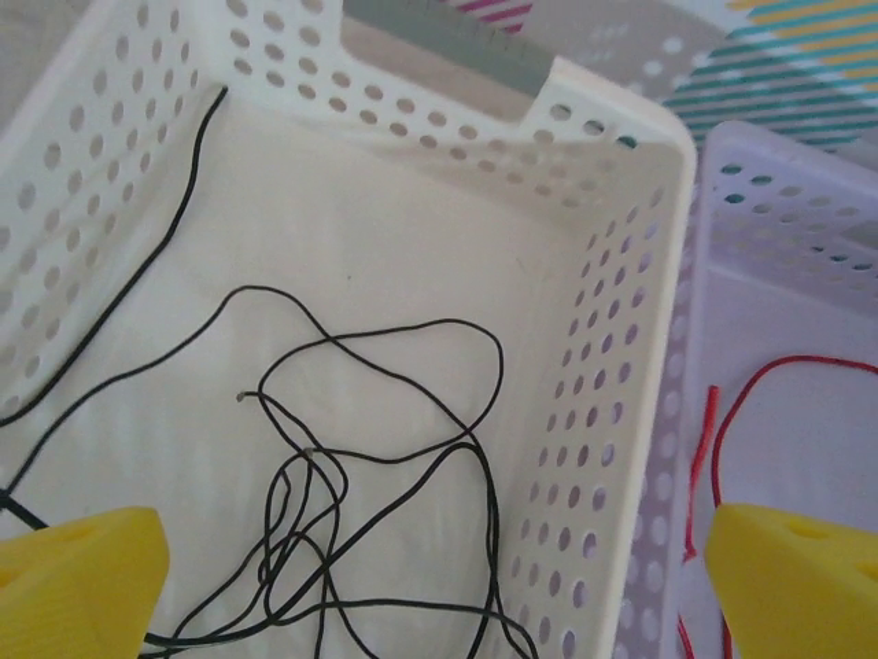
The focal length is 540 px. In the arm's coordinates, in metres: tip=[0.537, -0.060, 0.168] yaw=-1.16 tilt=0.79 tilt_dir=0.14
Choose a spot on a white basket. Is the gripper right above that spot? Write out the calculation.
White basket: pixel (626, 359)
Spot straight below the gripper: (345, 512)
Error right in the image ≈ 0.088 m
Error up in the image ≈ 0.052 m
Image right, in the arm's axes = (cos(yaw), sin(yaw)) = (cos(-1.16), sin(-1.16)) = (0.399, -0.917)
Image up, in the arm's axes = (-sin(yaw), cos(yaw)) = (0.917, 0.399)
Move = error right × image right + error up × image up = 0.088 × (0.399, -0.917) + 0.052 × (0.917, 0.399) = (0.083, -0.060) m
Target = tip + move = (0.537, -0.060) + (0.083, -0.060) = (0.620, -0.120) m
Length of the move = √(0.083² + (-0.060)²) = 0.102 m
Lined up (within 0.02 m)? 0.102 ≥ 0.02, so no
